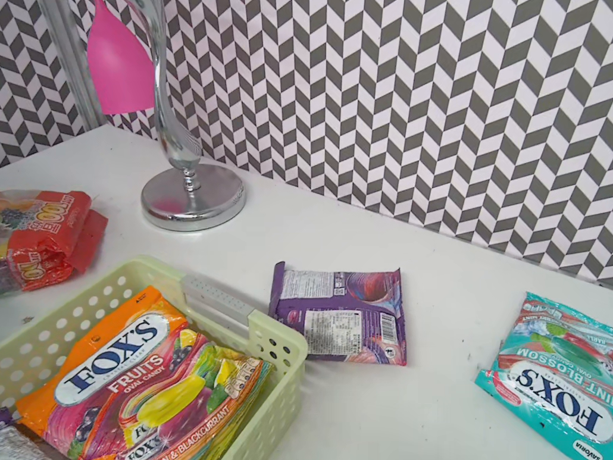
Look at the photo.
Query: If the robot turns its camera a little to the right, does the top orange bag at pixel <146, 390> move toward the middle of the view?
Result: No
Query: Which way should the camera pan to push the basket at pixel <3, 375> further from the centre of the view, left or right?
Result: Right
